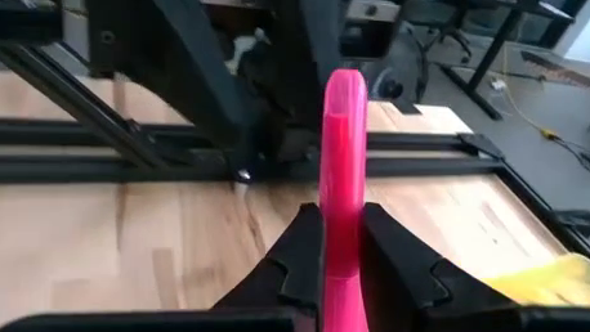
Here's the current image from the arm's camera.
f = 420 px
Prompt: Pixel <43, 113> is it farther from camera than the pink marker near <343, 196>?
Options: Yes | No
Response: Yes

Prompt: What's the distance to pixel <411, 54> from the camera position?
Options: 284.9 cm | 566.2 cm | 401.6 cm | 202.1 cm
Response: 202.1 cm

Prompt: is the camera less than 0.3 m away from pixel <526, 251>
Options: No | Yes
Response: No

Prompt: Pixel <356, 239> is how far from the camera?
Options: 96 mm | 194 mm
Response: 96 mm

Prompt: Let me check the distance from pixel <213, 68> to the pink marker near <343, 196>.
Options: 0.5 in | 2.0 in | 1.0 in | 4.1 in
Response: 2.0 in

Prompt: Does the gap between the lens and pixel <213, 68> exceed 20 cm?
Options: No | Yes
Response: No

